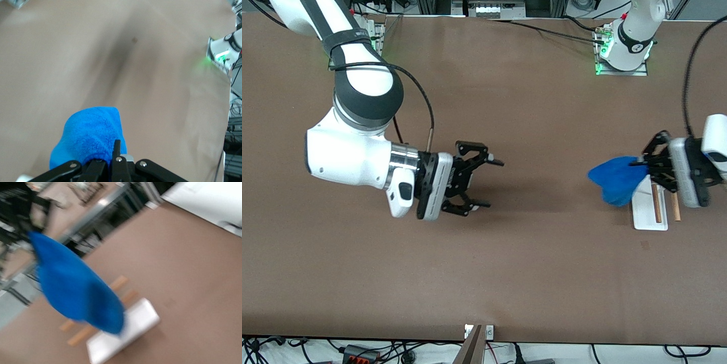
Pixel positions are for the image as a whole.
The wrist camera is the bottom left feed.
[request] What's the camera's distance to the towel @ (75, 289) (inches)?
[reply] 16.1in
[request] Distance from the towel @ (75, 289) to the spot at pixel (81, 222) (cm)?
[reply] 161.1cm
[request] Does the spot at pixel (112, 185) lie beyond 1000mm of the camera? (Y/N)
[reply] Y
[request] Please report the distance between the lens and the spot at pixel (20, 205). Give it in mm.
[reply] 387mm
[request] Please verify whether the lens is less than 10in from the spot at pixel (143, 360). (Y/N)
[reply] N
